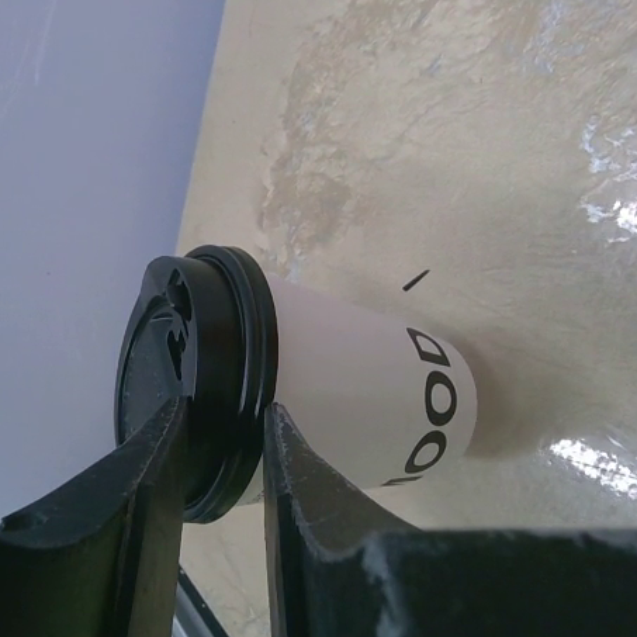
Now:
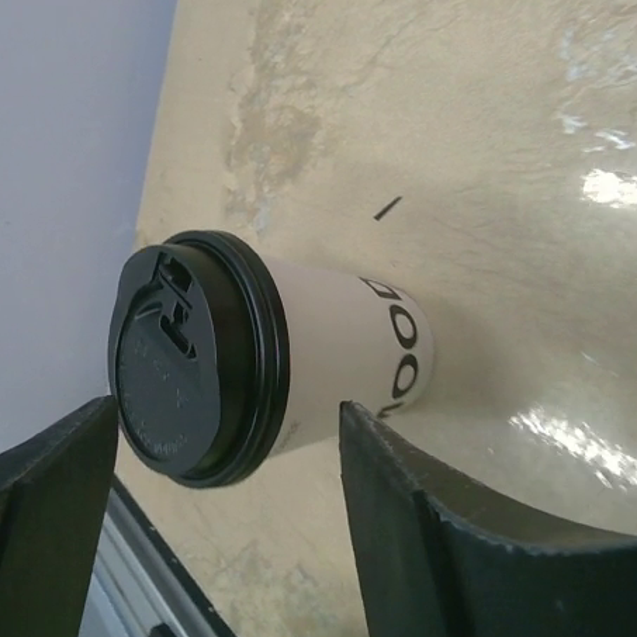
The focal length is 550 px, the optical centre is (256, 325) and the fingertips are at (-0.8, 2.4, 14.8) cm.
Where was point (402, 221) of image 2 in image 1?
[430, 293]
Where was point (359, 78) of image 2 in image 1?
[387, 152]
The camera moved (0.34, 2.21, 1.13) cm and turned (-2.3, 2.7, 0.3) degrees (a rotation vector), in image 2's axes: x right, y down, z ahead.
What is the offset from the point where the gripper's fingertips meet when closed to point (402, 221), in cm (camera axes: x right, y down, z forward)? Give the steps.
In image 1: (430, 293)
Lens distortion: small
Corrected for the turn = (430, 293) rotated by (2.3, -2.7, -0.3) degrees = (402, 271)
Shift in y = 271 - 221 = 50 px
Pixels from centre = 271 - 325 = -54 px
Depth = (focal length * move down - pixels from centre * move ahead) / shift = (550 * 2.21 - (-54) * 1.13) / 50 = (1215.5 - (-61.02)) / 50 = 1276.52 / 50 = 25.5 cm
Right of the camera = (x - centre x) * depth / focal length = (402 - 256) * 25.5 / 550 = 6.8 cm
Down from the camera = (y - centre y) * depth / focal length = (221 - 325) * 25.5 / 550 = -4.8 cm
From the fingertips = (right, down, depth) - fingertips = (6.8, -4.8, 25.5) - (-0.8, 2.4, 14.8) = (7.6, -7.2, 10.7) cm
Between the fingers? no
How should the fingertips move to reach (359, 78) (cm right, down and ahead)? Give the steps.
In image 1: (387, 152)
Lens distortion: small
Corrected for the turn = (387, 152) rotated by (2.3, -2.7, -0.3) degrees = (361, 129)
Shift in y = 129 - 78 = 51 px
Pixels from centre = 129 - 325 = -196 px
Depth = (focal length * move down - pixels from centre * move ahead) / shift = (550 * 2.21 - (-196) * 1.13) / 51 = (1215.5 - (-221.48)) / 51 = 1436.98 / 51 = 28.2 cm
Right of the camera = (x - centre x) * depth / focal length = (359 - 256) * 28.2 / 550 = 5.3 cm
Down from the camera = (y - centre y) * depth / focal length = (78 - 325) * 28.2 / 550 = -12.7 cm
From the fingertips = (right, down, depth) - fingertips = (5.3, -12.7, 28.2) - (-0.8, 2.4, 14.8) = (6.1, -15.1, 13.4) cm
Between the fingers? no
